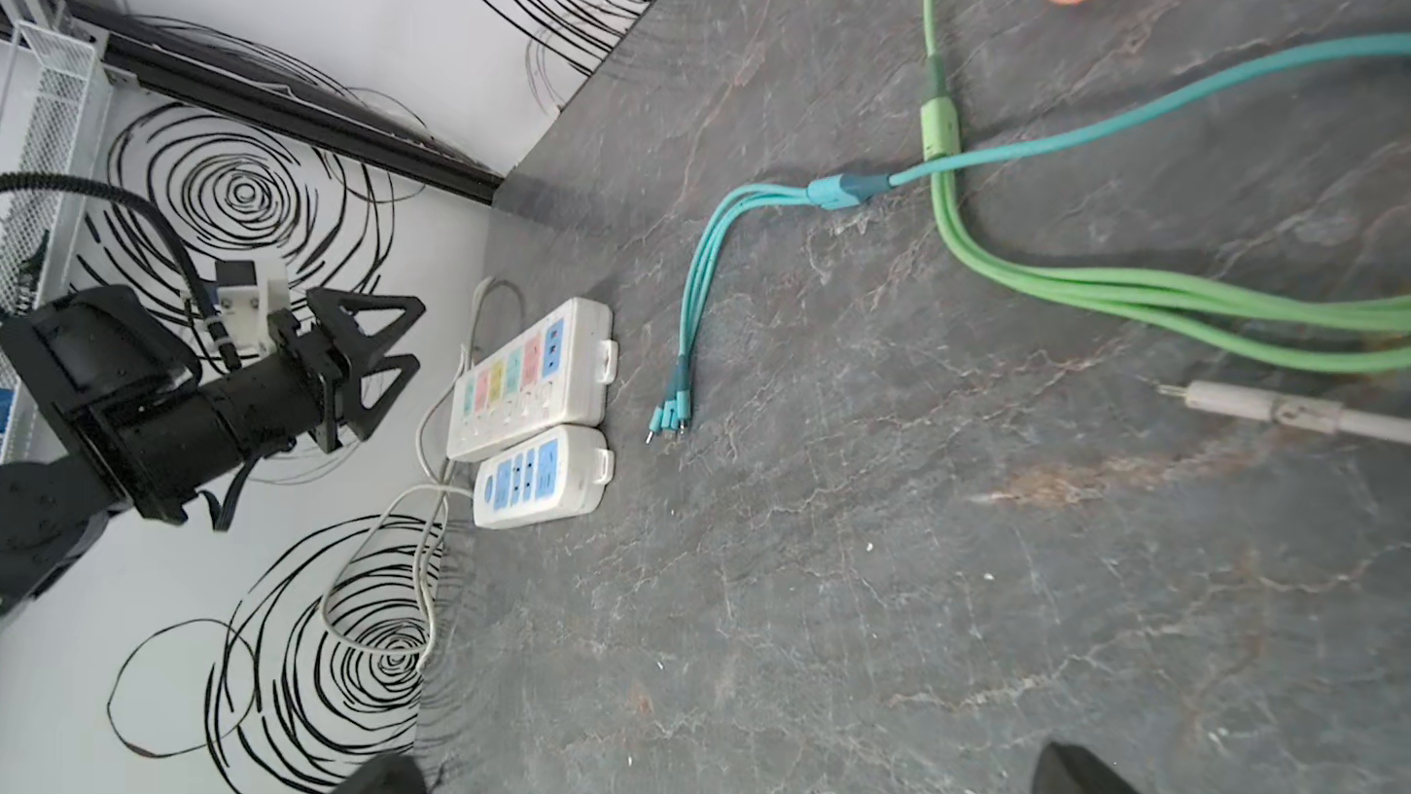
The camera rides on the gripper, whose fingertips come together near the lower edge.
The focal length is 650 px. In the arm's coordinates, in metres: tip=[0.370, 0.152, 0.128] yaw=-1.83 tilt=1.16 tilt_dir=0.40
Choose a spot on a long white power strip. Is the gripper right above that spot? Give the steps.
Long white power strip: pixel (537, 384)
Spot straight below the gripper: (1112, 726)
Error right in the picture ≈ -0.344 m
Error up in the picture ≈ 0.189 m
Picture right, in the arm's axes = (cos(yaw), sin(yaw)) = (cos(-1.83), sin(-1.83)) = (-0.256, -0.967)
Picture up, in the arm's axes = (-sin(yaw), cos(yaw)) = (0.967, -0.256)
Move = error right × picture right + error up × picture up = -0.344 × (-0.256, -0.967) + 0.189 × (0.967, -0.256) = (0.271, 0.284) m
Goal = tip + move = (0.370, 0.152) + (0.271, 0.284) = (0.641, 0.436) m
Distance to move = √(0.271² + 0.284²) = 0.393 m
Lined up (within 0.02 m)? 0.393 ≥ 0.02, so no
